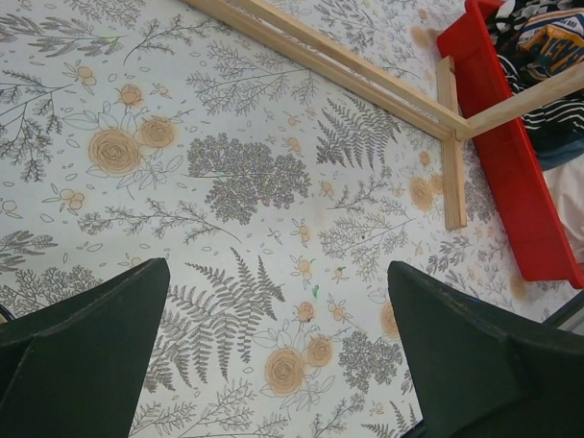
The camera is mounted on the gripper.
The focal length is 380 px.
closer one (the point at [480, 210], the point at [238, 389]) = point at [238, 389]
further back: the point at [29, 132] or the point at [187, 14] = point at [187, 14]
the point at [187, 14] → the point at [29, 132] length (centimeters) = 19.4
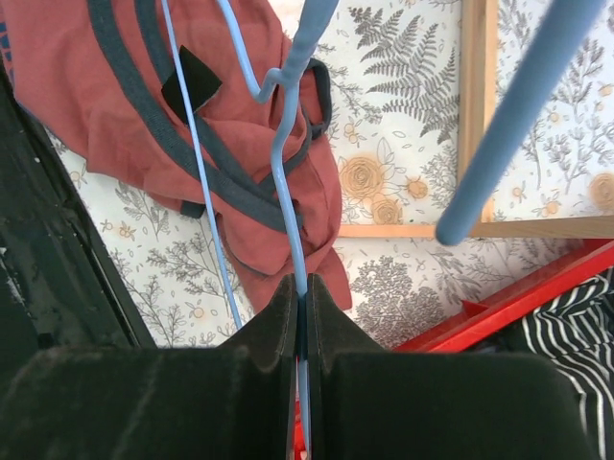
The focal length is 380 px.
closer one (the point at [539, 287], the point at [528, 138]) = point at [539, 287]
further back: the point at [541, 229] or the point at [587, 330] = point at [587, 330]
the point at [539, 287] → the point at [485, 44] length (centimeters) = 21.6
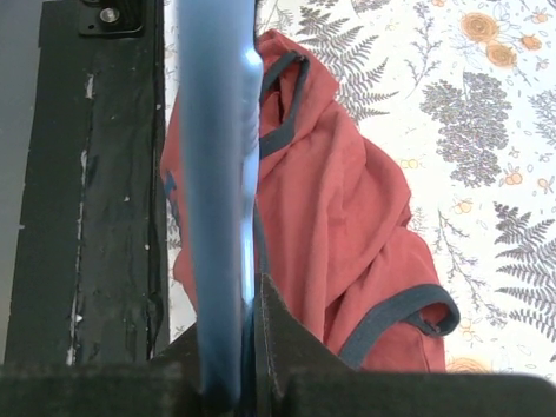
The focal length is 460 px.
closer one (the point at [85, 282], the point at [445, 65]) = point at [85, 282]
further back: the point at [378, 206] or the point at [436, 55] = point at [436, 55]
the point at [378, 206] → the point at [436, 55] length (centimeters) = 23.0
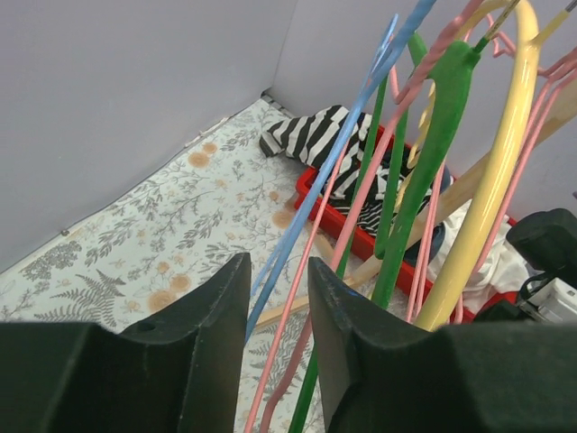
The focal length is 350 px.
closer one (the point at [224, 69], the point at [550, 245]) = point at [550, 245]
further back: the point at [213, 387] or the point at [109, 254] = point at [109, 254]
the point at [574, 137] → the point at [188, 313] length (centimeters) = 75.9
